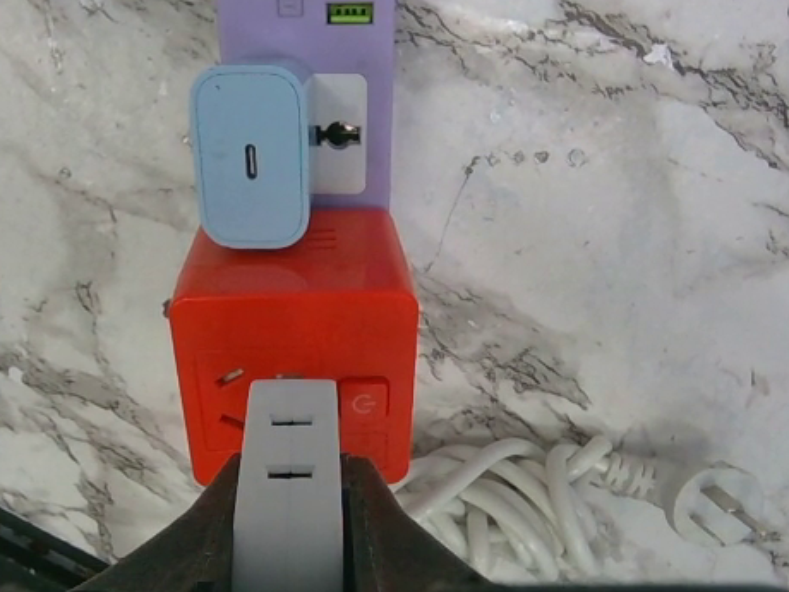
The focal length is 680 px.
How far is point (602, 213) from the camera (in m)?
0.236
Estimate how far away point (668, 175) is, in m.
0.228
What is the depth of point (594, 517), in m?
0.303
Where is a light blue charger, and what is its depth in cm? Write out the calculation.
Pixel: (249, 108)
Opposite edges: (250, 66), (250, 247)
Apparent span = 247 - 66 = 181 px
Actual span ≈ 4.2 cm
Distance = focal length * actual span / apparent span = 680 * 4.2 / 181 = 15.8 cm
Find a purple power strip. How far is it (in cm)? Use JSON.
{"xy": [271, 6], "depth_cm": 18.0}
